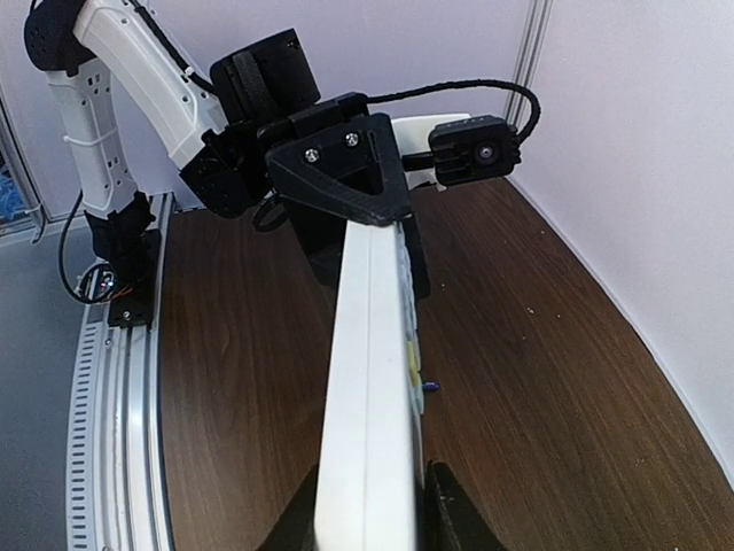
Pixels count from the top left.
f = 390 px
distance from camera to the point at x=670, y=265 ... 49.1 centimeters
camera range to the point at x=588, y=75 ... 56.9 centimeters
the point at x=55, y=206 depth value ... 58.1 centimeters
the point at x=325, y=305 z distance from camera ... 53.3 centimeters
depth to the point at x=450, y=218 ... 69.6 centimeters
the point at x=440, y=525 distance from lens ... 6.8 centimeters
